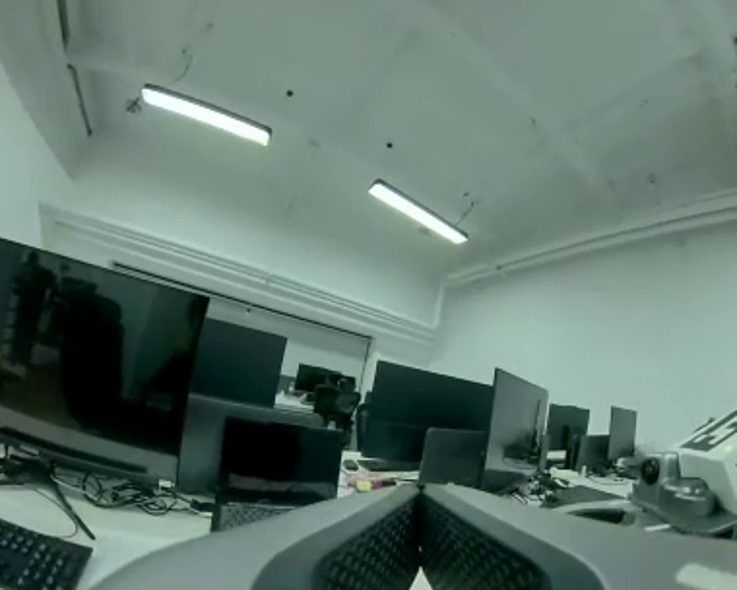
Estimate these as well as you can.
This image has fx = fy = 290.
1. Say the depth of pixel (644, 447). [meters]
1.47 meters
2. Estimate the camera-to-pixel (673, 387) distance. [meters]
1.47 meters
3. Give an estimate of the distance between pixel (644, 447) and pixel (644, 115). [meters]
2.68 meters
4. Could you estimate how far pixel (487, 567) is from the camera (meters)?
0.05 meters
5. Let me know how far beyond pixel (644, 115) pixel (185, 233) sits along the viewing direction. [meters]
1.50 meters
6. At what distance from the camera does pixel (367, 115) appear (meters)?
2.58 meters
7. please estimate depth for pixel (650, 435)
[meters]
1.48 meters
